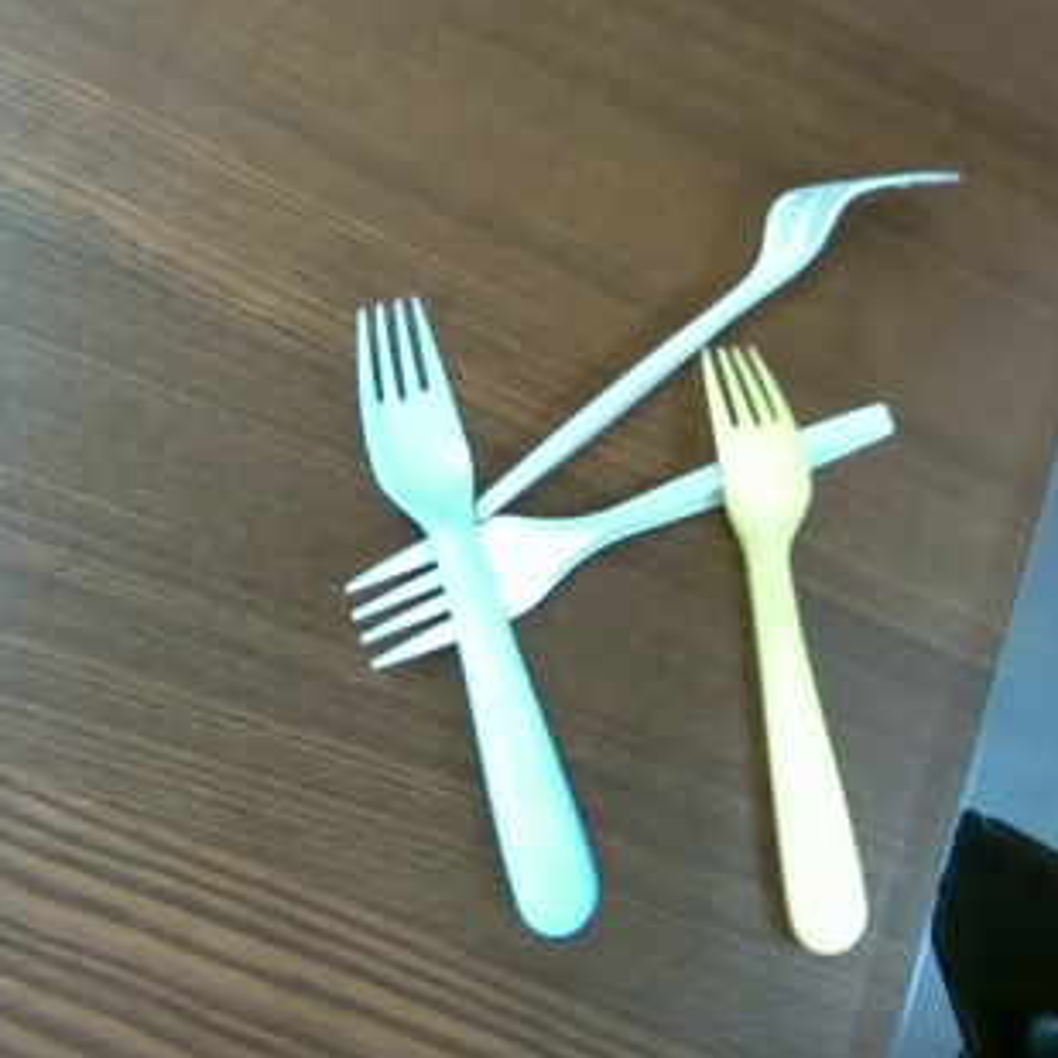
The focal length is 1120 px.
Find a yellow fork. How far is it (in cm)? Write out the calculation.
Location: (758, 429)
Edges: (745, 349), (839, 951)
Apparent span = √((839 - 745)² + (951 - 349)²) = 609 px
True span ≈ 15.8 cm
Depth = focal length · true span / apparent span = 1120 · 15.8 / 609 = 29.1 cm
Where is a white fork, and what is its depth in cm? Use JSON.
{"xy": [535, 546], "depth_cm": 27.6}
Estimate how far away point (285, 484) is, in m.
0.271
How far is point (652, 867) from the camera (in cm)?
27.9
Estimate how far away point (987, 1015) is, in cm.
8.7
